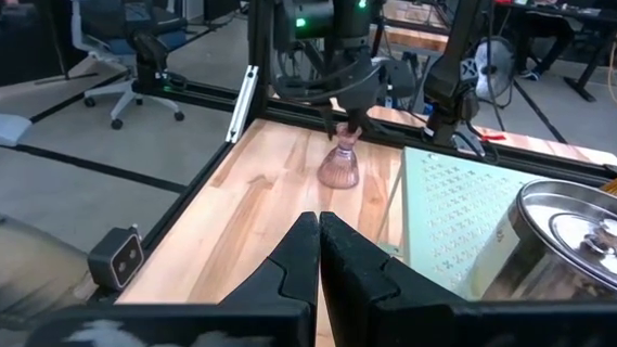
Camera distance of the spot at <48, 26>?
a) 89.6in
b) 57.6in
a)
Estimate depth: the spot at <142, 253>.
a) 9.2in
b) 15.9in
b)
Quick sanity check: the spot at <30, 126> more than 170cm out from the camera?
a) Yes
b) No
b)
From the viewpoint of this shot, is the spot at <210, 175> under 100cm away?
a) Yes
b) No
a)
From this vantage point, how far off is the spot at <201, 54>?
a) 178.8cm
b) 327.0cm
b)
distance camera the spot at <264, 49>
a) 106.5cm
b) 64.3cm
b)
